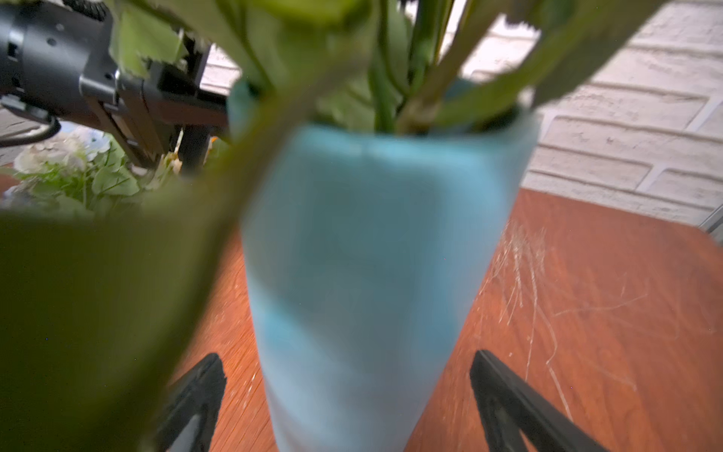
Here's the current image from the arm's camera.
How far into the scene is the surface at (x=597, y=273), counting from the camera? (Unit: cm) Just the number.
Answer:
31.1
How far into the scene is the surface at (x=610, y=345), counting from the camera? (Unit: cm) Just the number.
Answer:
24.2
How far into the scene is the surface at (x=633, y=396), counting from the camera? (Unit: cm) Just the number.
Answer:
21.1
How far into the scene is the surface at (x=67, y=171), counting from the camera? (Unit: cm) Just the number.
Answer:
28.8
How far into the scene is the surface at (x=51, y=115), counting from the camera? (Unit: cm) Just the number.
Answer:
14.0
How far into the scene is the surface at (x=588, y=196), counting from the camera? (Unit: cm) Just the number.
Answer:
45.3
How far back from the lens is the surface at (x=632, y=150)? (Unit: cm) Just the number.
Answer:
39.9
